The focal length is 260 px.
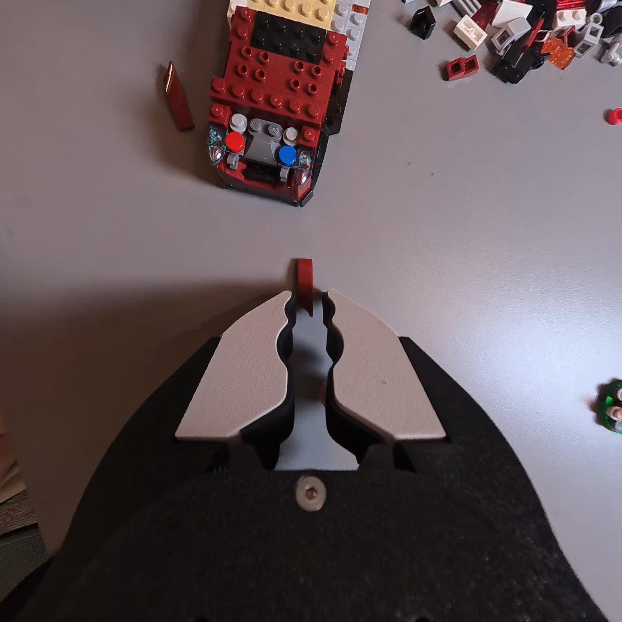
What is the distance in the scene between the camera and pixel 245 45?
118 mm

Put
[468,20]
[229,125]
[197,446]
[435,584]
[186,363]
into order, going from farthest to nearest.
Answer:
1. [468,20]
2. [229,125]
3. [186,363]
4. [197,446]
5. [435,584]

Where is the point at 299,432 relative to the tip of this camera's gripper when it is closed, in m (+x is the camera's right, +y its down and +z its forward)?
(-0.006, 0.078, 0.005)

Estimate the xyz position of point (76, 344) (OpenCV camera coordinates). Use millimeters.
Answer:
(-130, 19, 144)

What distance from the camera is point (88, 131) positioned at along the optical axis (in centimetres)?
14.1

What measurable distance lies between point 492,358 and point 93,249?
0.233m

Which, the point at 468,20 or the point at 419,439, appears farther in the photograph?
the point at 468,20

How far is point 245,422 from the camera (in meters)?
0.066

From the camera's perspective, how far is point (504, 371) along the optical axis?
0.152 meters

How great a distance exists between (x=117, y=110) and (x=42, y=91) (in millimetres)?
40

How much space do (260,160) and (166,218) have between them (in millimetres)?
64

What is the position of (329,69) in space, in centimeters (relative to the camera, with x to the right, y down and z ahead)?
(0.8, -11.0, 11.9)

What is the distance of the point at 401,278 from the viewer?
149mm

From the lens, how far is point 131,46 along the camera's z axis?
0.141 meters

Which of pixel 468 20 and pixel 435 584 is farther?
pixel 468 20

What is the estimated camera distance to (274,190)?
13.0 centimetres

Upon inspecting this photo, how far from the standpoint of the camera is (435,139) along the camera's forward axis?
14.7 cm

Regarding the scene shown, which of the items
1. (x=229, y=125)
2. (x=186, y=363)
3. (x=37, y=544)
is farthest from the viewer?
(x=37, y=544)

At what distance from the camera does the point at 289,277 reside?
147mm

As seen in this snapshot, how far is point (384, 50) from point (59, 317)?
232 mm

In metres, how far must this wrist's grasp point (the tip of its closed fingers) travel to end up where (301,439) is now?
0.082

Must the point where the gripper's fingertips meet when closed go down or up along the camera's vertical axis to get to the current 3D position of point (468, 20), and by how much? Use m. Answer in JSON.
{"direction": "up", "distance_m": 0.147}

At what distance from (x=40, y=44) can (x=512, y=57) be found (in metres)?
0.252

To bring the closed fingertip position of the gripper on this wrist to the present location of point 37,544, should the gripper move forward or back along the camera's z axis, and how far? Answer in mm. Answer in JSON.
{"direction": "forward", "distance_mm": 76}

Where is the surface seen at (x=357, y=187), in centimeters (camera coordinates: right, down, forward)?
(2.6, -6.9, 14.7)

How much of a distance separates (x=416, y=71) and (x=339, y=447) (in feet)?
0.712

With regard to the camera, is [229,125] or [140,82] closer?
[229,125]
